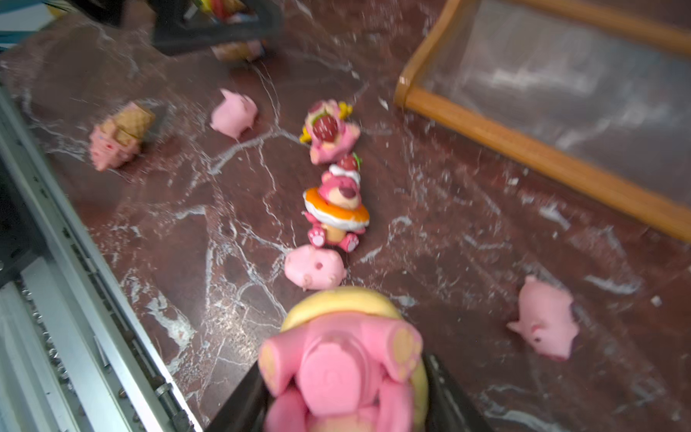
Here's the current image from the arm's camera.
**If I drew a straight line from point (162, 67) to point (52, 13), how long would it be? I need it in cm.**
31.2 cm

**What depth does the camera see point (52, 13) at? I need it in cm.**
43.2 cm

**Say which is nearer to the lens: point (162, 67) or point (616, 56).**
Point (616, 56)

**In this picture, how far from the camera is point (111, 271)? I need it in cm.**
24.1 cm

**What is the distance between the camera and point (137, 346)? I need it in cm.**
21.9 cm

